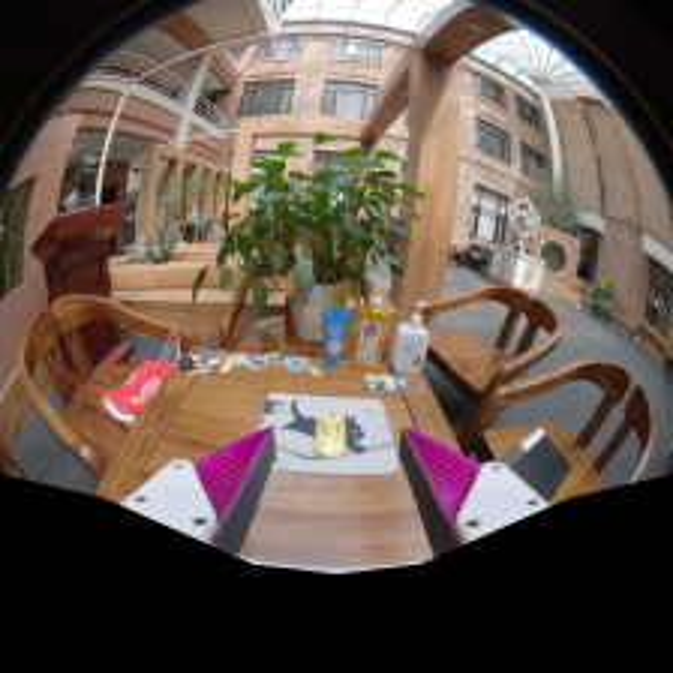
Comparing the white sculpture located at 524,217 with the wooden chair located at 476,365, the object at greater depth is the white sculpture.
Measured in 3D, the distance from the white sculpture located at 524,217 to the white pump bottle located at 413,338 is 237.8 inches.
